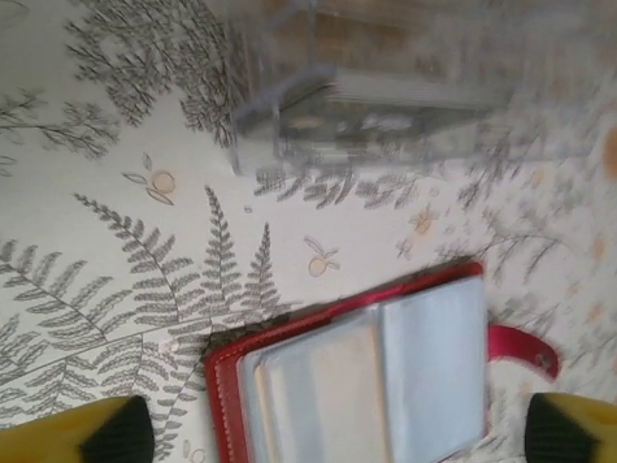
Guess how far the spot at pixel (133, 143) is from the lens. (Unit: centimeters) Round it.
17 centimeters
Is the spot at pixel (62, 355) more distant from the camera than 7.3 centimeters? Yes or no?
yes
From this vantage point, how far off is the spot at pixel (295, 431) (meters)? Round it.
0.20 meters
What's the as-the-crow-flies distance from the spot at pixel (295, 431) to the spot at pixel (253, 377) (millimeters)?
32 millimeters
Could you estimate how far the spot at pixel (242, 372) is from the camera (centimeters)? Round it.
19 centimeters
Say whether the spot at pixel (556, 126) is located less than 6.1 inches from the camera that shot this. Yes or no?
no
